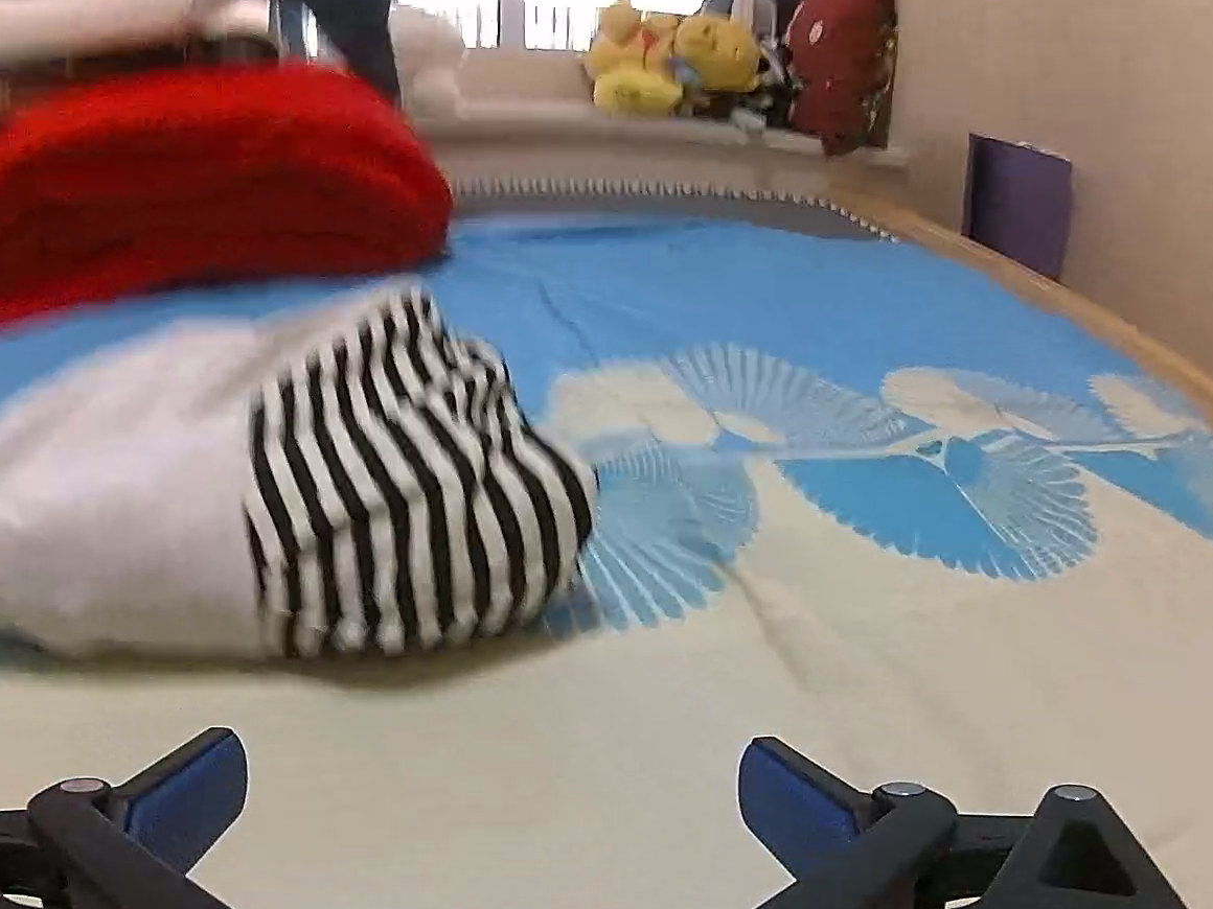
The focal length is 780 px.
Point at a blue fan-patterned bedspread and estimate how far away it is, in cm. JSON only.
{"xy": [939, 415], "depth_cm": 55.3}
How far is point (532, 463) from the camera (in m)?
0.327
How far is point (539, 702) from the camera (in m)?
0.319
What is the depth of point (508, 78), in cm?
172.7
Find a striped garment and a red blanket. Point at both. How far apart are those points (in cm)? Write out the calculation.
Striped garment: pixel (410, 514), depth ≈ 31.3 cm
Red blanket: pixel (184, 175), depth ≈ 68.7 cm
Offset across the image ≈ 47.4 cm
Depth offset = 68.7 - 31.3 = 37.4 cm
Distance = √(offset across the image² + depth offset²) = √(47.4² + 37.4²) = 60.4 cm
